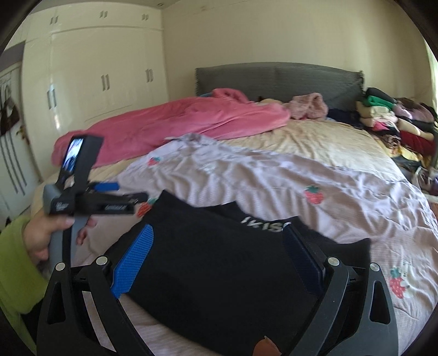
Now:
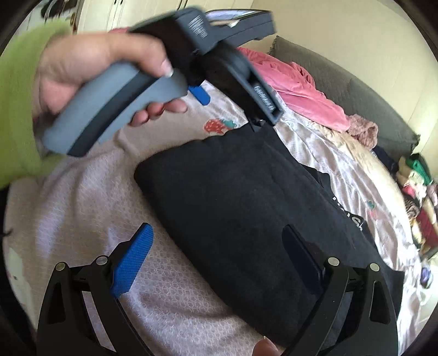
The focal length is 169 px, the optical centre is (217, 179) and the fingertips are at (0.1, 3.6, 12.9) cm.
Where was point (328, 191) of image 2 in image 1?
[237, 216]
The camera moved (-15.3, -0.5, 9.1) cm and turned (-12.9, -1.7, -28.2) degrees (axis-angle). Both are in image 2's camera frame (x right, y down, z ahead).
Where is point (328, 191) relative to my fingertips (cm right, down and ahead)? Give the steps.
In image 1: (237, 216)
Lens distortion: too large to triangulate
Depth ≈ 23.3 cm
Right of the camera ≈ 18.2 cm
Down from the camera ≈ 1.9 cm
From the fingertips = (right, down, depth) - fingertips = (18.2, 1.9, 23.3) - (0.1, 3.6, 12.9) = (18.1, -1.7, 10.4) cm
Between the fingers? no
